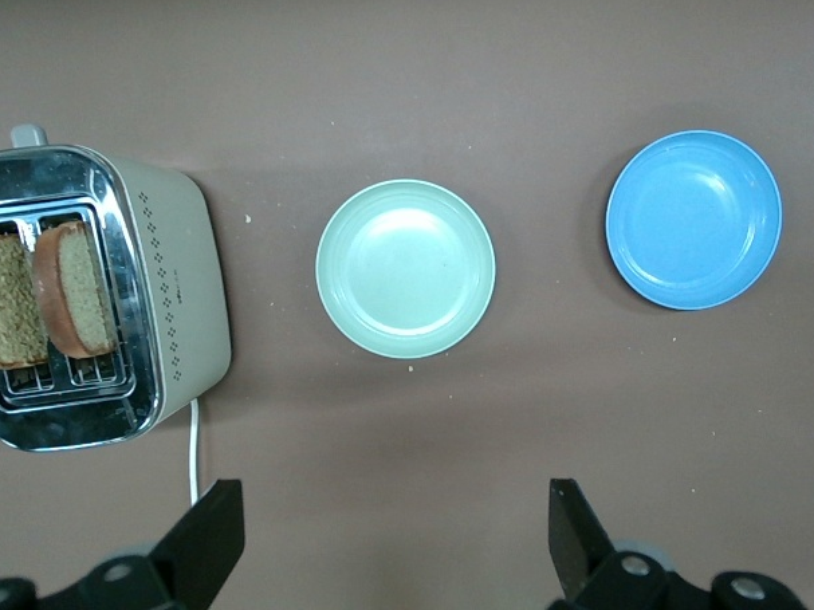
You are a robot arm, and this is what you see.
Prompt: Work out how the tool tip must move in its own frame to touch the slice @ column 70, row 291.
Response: It's 0.259 m left, 0.044 m up and 0.225 m forward in the gripper's frame.

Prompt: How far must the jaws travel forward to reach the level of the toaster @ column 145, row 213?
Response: That'd be 0.282 m.

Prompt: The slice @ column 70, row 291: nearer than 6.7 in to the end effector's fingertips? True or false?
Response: False.

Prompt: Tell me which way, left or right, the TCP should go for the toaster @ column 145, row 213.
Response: I'm going with left.

